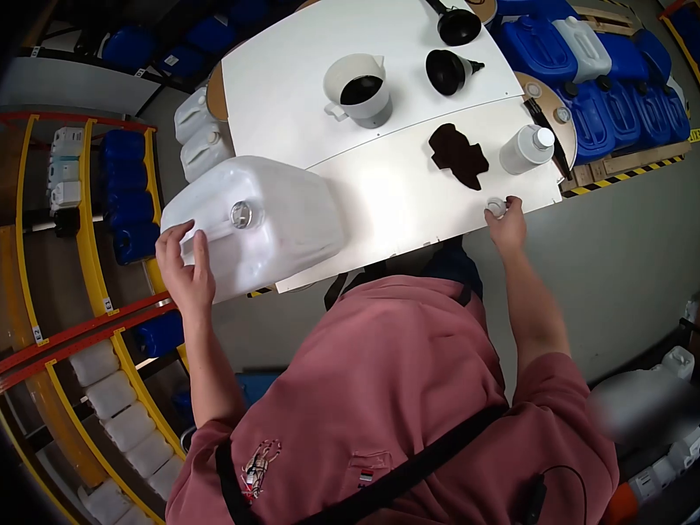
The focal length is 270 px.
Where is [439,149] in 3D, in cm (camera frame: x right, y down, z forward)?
(22.6, -29.2, 61.9)

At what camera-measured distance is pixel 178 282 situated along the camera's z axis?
31.0cm

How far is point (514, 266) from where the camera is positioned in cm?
42.9

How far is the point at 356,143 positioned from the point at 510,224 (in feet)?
1.488

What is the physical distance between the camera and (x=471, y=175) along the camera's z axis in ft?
2.019

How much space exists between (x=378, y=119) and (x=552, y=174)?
51.1cm

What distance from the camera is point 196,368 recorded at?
0.332m

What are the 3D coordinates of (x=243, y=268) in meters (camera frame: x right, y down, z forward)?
(-0.161, 0.010, 0.386)

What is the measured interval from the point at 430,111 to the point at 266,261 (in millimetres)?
572

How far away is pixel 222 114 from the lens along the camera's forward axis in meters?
0.812

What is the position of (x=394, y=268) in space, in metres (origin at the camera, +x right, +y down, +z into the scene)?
(0.226, 0.033, 1.376)

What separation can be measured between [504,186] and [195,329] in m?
0.738

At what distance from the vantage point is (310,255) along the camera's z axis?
509 mm

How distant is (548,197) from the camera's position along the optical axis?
1.861ft

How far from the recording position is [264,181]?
39.5 cm

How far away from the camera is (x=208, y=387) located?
32.9 centimetres
